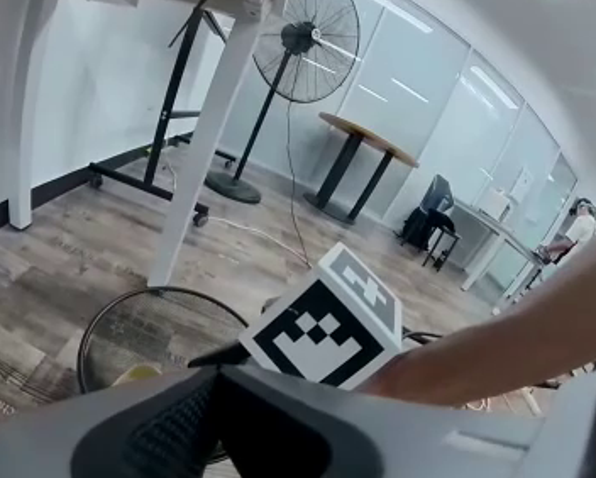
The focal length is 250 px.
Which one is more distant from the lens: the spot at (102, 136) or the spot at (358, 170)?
the spot at (358, 170)

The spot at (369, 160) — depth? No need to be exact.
approximately 3.0 metres

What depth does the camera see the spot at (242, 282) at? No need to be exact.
approximately 0.9 metres

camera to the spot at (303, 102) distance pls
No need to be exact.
approximately 1.5 metres

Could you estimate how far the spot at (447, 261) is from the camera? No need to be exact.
approximately 3.8 metres

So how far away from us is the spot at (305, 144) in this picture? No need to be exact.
approximately 2.8 metres

